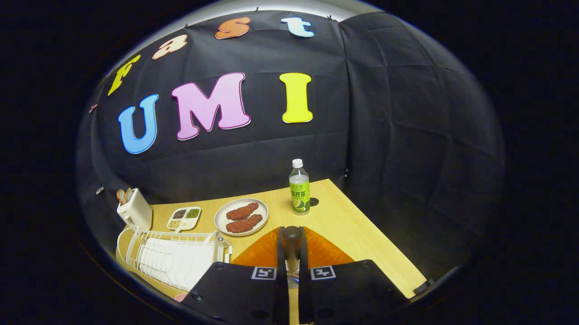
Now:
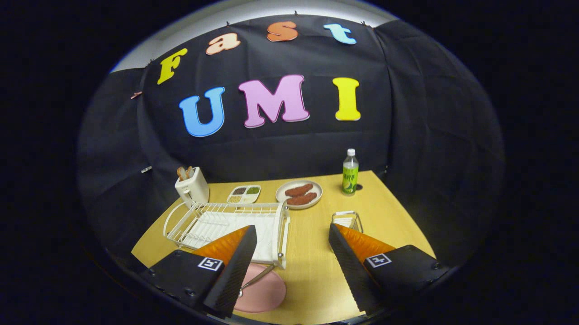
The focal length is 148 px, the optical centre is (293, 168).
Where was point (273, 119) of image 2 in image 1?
[208, 127]
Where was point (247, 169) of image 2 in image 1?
[186, 187]
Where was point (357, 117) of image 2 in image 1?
[309, 118]
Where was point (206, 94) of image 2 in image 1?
[141, 103]
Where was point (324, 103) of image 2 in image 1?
[268, 104]
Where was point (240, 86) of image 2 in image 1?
[174, 92]
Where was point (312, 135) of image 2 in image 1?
[254, 142]
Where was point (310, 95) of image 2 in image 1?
[252, 95]
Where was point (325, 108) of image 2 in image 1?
[269, 110]
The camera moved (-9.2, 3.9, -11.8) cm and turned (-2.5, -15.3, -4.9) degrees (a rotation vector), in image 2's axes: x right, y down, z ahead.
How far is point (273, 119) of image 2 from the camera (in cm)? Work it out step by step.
Same point in image 1: (208, 127)
Lens distortion: too large to triangulate
Depth by eye ≈ 73.4 cm
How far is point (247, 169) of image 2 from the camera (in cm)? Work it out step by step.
Same point in image 1: (186, 187)
Lens distortion: too large to triangulate
Depth by eye ≈ 84.1 cm
